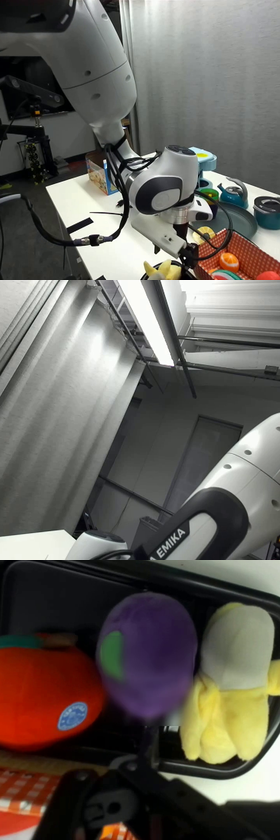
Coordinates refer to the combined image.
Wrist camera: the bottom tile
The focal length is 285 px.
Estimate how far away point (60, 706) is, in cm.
16.8
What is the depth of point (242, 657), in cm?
17.5
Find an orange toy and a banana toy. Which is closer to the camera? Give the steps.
Orange toy: pixel (30, 692), depth ≈ 16.0 cm
Banana toy: pixel (236, 715), depth ≈ 18.5 cm
Comparison: 16.0 < 18.5
Closer: orange toy
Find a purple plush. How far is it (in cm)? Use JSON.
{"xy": [150, 654], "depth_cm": 16.1}
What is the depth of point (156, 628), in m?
0.161
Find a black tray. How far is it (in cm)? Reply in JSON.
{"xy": [224, 586], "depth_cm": 19.8}
